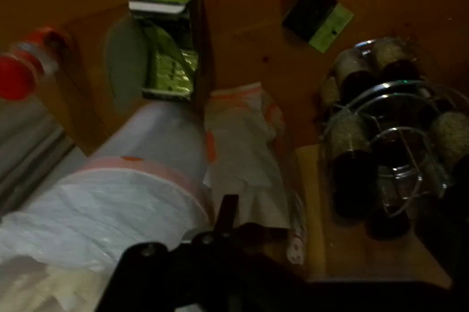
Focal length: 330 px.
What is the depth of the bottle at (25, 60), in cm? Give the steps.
True span ≈ 6.0 cm
Edges: (14, 43), (39, 81)
Apparent span = √((39 − 14)² + (81 − 43)²) = 45 px
Depth = focal length × true span / apparent span = 330 × 6.0 / 45 = 44.0 cm
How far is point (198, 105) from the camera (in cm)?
54.6
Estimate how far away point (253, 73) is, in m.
0.510
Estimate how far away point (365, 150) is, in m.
0.322
